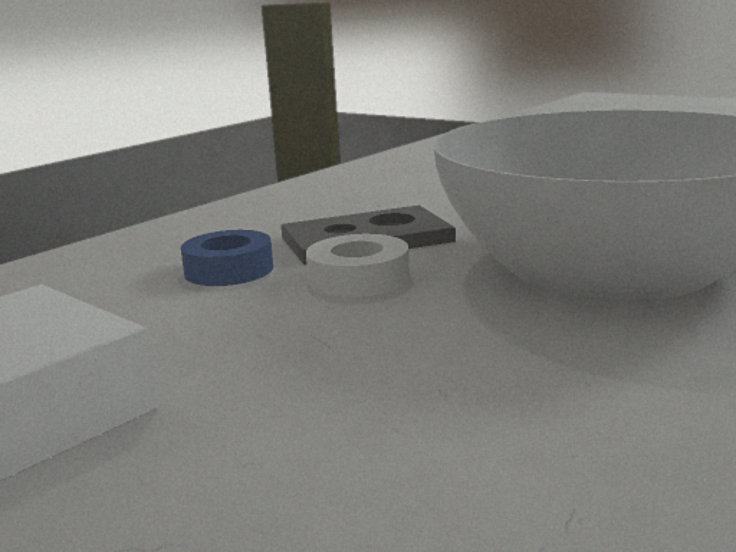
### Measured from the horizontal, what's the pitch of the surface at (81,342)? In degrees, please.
About 1 deg.

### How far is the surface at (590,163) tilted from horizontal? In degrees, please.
About 61 deg.

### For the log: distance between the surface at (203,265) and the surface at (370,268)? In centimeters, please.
About 11 centimetres.

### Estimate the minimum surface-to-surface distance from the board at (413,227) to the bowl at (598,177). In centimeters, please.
About 3 centimetres.

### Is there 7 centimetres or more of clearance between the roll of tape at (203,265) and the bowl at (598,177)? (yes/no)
Yes.

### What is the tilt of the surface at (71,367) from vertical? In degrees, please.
About 0 deg.

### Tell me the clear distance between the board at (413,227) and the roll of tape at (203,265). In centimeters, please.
About 2 centimetres.

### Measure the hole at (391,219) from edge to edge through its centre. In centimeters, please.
About 3 centimetres.

